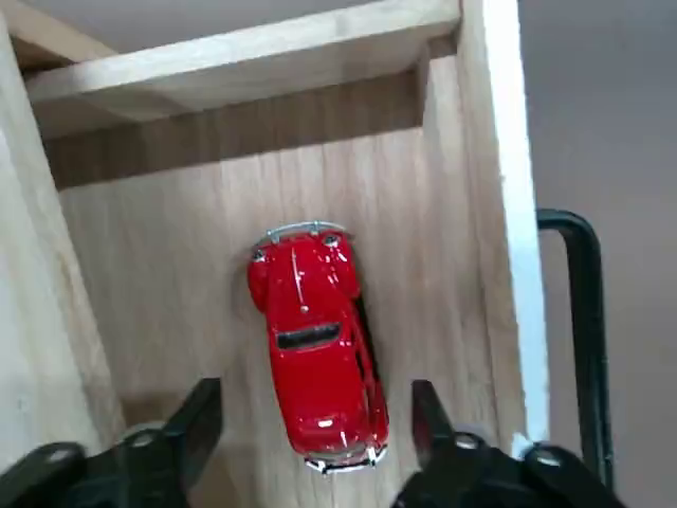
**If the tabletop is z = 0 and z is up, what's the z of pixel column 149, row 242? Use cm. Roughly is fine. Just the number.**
12

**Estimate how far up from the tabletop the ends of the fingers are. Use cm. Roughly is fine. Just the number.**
17

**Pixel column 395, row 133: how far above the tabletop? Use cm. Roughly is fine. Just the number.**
12

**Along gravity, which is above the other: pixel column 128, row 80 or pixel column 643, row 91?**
pixel column 128, row 80

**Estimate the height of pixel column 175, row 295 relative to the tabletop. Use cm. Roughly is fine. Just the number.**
12

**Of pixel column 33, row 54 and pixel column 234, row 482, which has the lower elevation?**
pixel column 234, row 482

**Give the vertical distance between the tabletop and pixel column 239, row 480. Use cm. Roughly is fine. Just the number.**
12

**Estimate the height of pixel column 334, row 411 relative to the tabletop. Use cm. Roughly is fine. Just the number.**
15

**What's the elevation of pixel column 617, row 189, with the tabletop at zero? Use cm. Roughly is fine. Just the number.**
0

